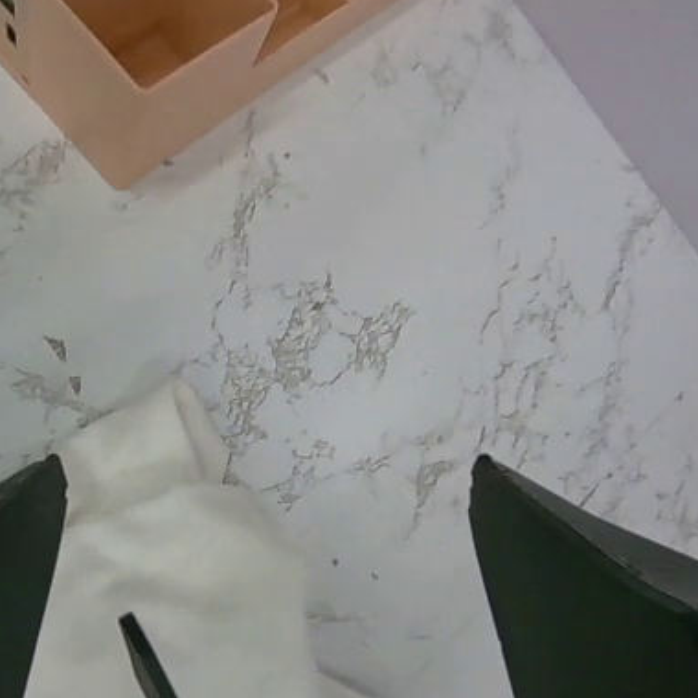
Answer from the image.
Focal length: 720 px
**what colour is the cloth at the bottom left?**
white or cream

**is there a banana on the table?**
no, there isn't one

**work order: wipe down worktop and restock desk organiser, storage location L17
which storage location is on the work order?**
location L17

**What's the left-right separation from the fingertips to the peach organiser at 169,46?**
left by 52 mm

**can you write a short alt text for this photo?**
a gripper reaches over a marble-patterned surface with some fabric and a plastic container on it.

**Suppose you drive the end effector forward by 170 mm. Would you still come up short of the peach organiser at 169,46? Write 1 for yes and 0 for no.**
1

